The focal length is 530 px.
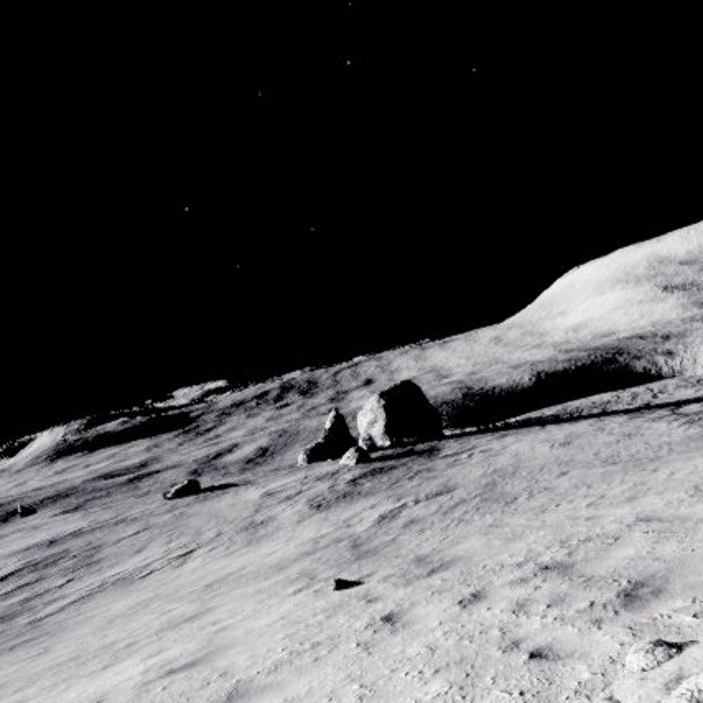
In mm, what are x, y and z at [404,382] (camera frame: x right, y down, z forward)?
(4710, 3296, 52296)

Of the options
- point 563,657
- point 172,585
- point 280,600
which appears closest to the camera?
point 563,657

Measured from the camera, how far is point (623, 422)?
94.9 ft

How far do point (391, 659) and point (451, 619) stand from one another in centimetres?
102

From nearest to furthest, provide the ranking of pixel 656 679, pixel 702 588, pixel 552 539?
1. pixel 656 679
2. pixel 702 588
3. pixel 552 539

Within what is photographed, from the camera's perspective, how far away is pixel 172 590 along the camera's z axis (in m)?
15.3

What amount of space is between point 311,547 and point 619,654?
13.2 metres

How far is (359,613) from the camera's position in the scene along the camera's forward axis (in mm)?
7446

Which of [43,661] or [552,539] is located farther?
[43,661]

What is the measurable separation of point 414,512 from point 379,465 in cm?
1913

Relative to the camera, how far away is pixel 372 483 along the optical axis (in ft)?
89.7

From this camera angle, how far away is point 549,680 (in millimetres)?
3720

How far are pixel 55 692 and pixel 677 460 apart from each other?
13928mm

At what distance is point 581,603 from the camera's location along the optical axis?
5.26 metres

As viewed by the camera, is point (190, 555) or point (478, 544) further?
point (190, 555)

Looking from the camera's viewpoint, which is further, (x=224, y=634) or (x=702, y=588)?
(x=224, y=634)

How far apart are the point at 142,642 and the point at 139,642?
133mm

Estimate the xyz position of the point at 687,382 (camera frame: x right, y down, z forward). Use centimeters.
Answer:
(3284, 341, 5753)

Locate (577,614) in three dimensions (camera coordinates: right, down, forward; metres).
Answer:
(1.96, 2.37, 4.96)

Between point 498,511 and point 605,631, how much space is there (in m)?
9.61

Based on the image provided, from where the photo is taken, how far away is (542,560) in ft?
24.5

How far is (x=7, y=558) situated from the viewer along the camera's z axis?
1221 inches

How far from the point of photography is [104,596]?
56.3 ft
